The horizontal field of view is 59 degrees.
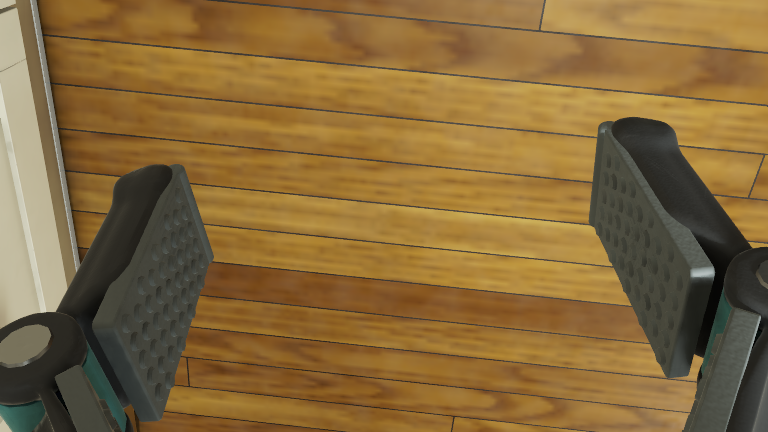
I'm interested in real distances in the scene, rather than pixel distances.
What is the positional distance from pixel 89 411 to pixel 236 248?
3.389ft

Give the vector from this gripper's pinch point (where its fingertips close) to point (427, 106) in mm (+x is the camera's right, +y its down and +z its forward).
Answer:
(59, -153, 826)

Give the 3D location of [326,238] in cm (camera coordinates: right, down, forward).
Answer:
(-9.1, 3.6, 107.9)

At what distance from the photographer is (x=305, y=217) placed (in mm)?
1064

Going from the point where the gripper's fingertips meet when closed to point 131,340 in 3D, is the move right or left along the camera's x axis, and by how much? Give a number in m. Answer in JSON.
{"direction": "left", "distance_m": 0.041}

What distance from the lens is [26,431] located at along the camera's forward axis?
3.85 inches

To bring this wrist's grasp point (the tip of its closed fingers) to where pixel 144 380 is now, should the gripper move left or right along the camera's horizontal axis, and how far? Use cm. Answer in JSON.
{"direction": "left", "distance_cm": 4.1}

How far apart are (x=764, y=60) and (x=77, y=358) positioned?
994mm

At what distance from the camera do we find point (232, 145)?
1015 mm

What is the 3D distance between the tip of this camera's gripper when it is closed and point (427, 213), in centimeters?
91.0

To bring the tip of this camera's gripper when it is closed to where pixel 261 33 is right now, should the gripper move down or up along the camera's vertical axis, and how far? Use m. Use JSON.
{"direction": "up", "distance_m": 0.247}

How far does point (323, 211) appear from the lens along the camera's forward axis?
1.06 meters

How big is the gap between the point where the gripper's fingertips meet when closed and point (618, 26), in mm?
850

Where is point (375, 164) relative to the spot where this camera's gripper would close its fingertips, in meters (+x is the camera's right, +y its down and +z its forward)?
(-0.015, -0.075, 0.875)

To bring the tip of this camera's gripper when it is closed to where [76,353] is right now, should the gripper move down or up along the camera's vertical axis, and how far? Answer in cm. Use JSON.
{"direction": "down", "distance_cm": 2.1}

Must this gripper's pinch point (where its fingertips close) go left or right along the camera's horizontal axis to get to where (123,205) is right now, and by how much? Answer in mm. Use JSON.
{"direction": "left", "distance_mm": 50}

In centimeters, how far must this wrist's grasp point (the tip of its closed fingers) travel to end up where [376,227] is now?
92.7

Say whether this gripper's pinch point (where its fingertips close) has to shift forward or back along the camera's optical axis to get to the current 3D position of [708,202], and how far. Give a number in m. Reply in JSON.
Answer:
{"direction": "back", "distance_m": 0.027}

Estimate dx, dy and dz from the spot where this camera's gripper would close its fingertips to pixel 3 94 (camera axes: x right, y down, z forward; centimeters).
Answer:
(-43.5, -13.7, 63.9)

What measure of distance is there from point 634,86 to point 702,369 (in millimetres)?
892
